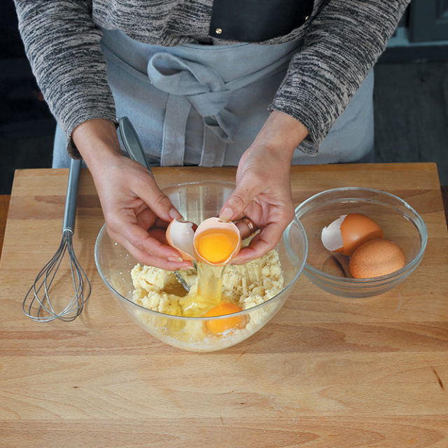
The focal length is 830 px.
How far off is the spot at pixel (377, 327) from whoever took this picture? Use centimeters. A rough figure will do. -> 84 centimetres
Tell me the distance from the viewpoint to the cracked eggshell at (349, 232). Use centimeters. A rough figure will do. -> 90 centimetres
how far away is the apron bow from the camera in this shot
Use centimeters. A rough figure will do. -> 100 centimetres
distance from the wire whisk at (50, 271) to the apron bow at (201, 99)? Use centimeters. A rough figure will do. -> 28 centimetres
